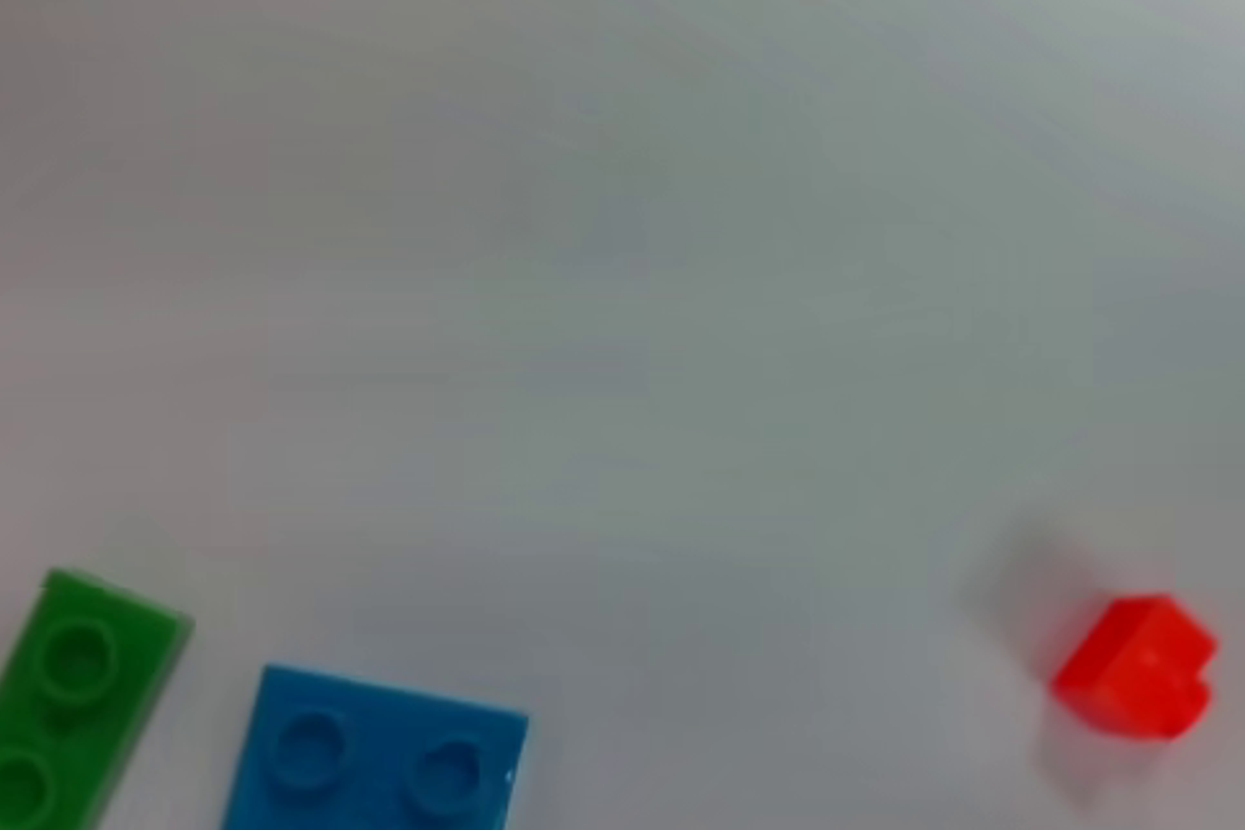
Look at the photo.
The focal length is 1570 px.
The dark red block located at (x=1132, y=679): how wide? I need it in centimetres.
~1.7 cm.
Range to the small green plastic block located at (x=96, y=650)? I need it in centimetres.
~17.9 cm.
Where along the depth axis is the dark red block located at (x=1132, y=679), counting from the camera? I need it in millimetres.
~193 mm.
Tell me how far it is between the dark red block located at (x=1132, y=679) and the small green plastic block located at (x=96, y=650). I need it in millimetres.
~122 mm.
